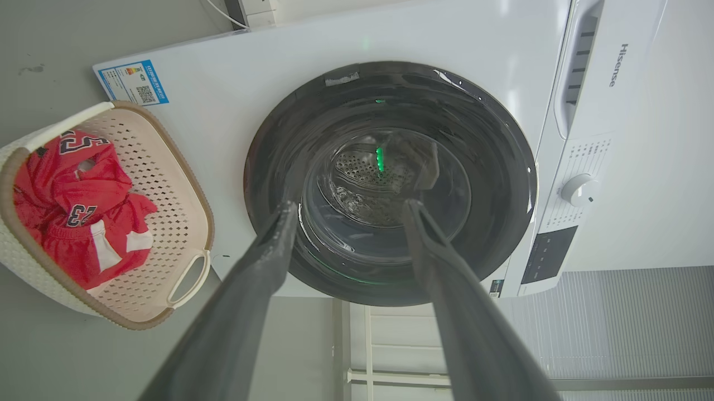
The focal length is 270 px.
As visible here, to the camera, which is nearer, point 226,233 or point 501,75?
point 501,75

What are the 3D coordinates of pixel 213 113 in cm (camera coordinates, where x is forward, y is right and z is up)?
(46.9, -24.7, 13.5)

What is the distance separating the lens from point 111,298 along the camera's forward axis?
442 millimetres

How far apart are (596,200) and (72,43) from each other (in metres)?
1.053

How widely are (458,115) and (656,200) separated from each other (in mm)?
524

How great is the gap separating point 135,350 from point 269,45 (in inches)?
24.77

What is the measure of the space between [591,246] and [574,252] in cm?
4.1

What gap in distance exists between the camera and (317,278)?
0.607 meters

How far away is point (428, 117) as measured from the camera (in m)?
0.409

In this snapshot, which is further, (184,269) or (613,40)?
(184,269)

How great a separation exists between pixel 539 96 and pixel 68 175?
27.41 inches

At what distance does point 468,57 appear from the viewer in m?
0.369

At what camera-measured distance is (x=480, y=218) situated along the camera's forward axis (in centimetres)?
49.3

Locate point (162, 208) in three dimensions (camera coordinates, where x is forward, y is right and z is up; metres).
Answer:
(0.543, -0.394, -0.035)

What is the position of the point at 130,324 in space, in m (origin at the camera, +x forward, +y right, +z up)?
(0.361, -0.311, -0.184)

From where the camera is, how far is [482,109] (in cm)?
38.3

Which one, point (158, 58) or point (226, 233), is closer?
point (158, 58)

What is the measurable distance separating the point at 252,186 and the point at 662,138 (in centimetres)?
76.0

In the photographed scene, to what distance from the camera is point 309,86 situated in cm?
39.2

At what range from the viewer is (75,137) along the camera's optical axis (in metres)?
0.388

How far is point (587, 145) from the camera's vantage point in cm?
44.1
